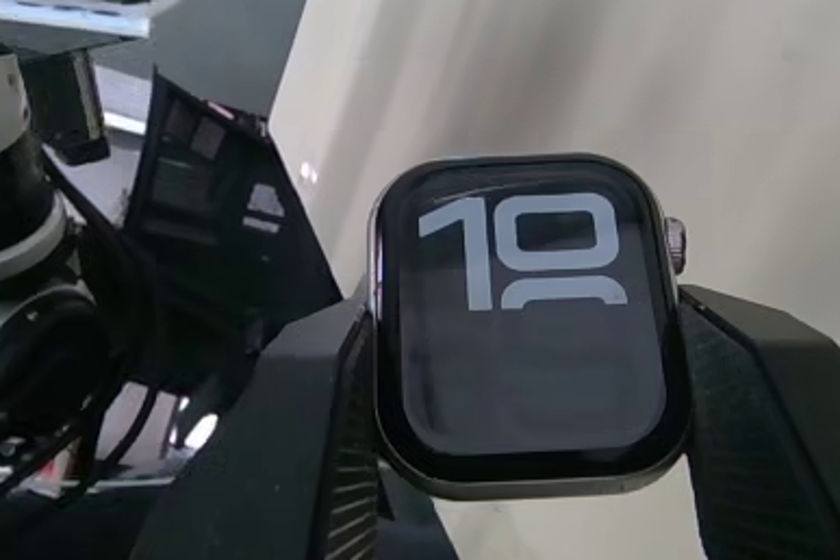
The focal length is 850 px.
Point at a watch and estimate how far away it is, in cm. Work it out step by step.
Location: (524, 324)
Opposite edges: (521, 156), (537, 499)
Size in the image = √((537 - 521)² + (499 - 156)²) = 343 px
True size ≈ 4.1 cm
Distance from the camera = focal length · true size / size in the image = 850 · 4.1 / 343 = 10.2 cm
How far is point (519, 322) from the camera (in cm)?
9.5
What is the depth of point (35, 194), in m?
0.311
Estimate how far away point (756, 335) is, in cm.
8.1
